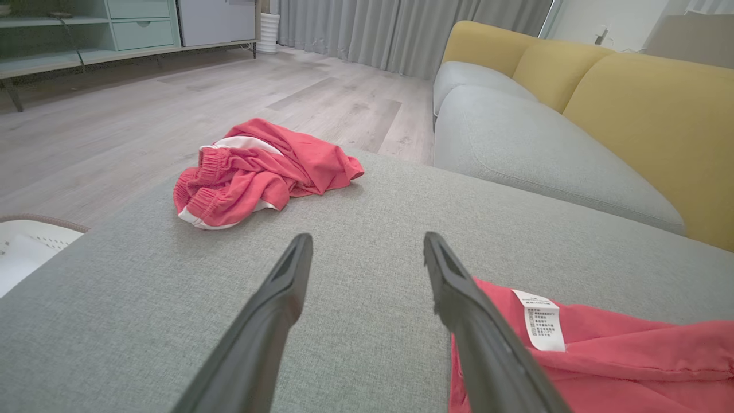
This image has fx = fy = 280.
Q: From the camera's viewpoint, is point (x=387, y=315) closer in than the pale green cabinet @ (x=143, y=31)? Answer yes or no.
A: yes
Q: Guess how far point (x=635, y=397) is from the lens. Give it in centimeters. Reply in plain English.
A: In this image, the depth of point (x=635, y=397) is roughly 19.4 centimeters.
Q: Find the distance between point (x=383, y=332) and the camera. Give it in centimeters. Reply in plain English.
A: The distance from the camera to point (x=383, y=332) is 22.0 centimeters.
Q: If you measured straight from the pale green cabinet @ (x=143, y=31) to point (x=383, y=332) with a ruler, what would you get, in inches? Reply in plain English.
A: Measured in 3D, the distance from the pale green cabinet @ (x=143, y=31) to point (x=383, y=332) is 85.7 inches.
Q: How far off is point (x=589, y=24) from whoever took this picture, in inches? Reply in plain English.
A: The range from the camera to point (x=589, y=24) is 79.1 inches.
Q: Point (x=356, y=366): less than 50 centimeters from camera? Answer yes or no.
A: yes
